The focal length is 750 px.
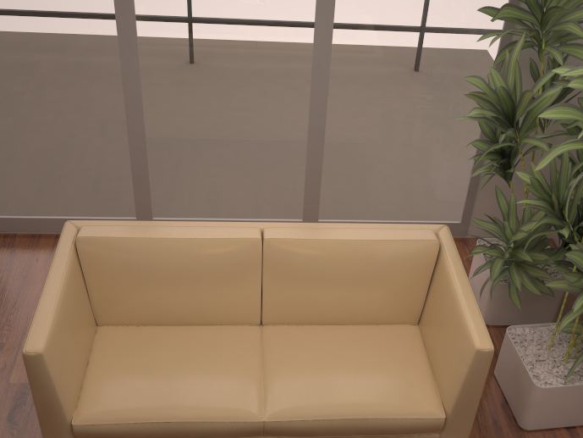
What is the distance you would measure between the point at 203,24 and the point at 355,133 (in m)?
1.05

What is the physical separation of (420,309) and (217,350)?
38.3 inches

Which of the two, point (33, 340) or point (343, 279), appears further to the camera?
point (343, 279)

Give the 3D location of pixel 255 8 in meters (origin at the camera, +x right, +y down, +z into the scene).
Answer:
(-0.18, -1.08, 3.95)

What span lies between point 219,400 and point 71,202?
2000mm

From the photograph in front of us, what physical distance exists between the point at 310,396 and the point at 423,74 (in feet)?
6.61

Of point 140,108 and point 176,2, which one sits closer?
point 176,2

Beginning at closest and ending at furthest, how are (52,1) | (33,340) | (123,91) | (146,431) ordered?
1. (33,340)
2. (146,431)
3. (52,1)
4. (123,91)

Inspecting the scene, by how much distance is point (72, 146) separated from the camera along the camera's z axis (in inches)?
171

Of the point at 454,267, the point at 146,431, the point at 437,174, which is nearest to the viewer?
the point at 146,431

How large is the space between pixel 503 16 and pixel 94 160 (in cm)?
238

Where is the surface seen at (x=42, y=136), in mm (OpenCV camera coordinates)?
(-1391, -454, 4305)

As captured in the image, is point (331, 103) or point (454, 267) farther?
point (331, 103)

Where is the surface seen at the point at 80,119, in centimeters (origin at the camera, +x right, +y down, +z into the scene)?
(-116, -54, 426)

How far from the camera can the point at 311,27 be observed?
13.2ft

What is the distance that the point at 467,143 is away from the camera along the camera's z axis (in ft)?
14.6

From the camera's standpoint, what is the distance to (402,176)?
4560 mm

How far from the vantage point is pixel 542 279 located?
405 centimetres

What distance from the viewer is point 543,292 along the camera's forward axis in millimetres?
3847

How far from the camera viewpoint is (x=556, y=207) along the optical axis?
9.85ft

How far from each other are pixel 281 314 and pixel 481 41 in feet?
6.19

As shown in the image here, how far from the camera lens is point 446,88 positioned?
425 centimetres

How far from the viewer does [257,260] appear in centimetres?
333
